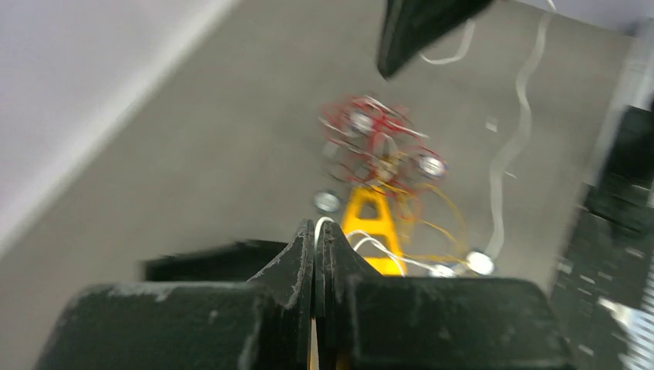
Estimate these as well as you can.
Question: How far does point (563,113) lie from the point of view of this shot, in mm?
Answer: 529 mm.

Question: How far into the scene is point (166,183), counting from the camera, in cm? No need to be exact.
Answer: 53 cm.

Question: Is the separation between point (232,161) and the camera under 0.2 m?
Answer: No.

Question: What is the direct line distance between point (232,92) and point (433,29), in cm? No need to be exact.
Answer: 45 cm.

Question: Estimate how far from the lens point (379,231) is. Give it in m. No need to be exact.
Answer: 0.46 m.

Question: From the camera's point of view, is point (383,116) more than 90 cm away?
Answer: No.

